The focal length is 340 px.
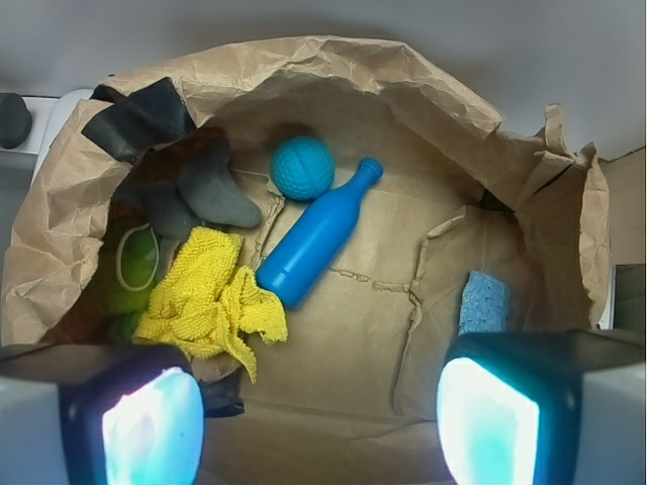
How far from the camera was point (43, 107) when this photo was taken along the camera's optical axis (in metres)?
0.247

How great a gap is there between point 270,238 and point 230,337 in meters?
0.071

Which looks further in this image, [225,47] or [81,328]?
[81,328]

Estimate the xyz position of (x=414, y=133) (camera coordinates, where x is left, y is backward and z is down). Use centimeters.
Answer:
(-6.8, -20.8, -7.2)

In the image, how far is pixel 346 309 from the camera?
8.70 inches

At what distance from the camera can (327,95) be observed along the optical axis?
0.622 ft

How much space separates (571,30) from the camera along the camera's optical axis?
0.139 metres

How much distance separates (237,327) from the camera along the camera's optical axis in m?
0.182

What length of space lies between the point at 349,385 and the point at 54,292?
0.568 ft

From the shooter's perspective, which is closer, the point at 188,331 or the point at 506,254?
the point at 188,331

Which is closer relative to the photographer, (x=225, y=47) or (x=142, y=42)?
(x=225, y=47)

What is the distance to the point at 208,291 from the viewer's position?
179mm

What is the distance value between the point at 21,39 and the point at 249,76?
0.177 meters

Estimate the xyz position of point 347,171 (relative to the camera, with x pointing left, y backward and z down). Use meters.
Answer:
(-0.028, -0.231, -0.053)

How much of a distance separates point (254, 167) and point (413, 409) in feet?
0.632

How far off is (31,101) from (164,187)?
0.569 feet

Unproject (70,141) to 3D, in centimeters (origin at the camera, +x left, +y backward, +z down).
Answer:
(8.7, -11.6, -3.8)

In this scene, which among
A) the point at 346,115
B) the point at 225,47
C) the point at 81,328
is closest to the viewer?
the point at 225,47

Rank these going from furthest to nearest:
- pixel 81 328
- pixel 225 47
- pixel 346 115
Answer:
pixel 346 115 → pixel 81 328 → pixel 225 47

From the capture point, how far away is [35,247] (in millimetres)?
123

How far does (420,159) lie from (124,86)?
7.04 inches

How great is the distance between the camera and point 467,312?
0.213 metres

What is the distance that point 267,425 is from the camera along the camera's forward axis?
0.209 meters
